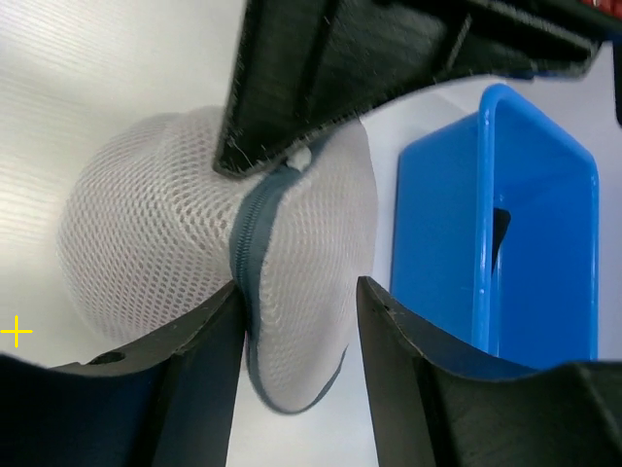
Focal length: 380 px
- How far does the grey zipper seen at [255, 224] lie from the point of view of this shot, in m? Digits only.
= 0.132
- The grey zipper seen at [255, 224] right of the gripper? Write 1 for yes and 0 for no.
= 0
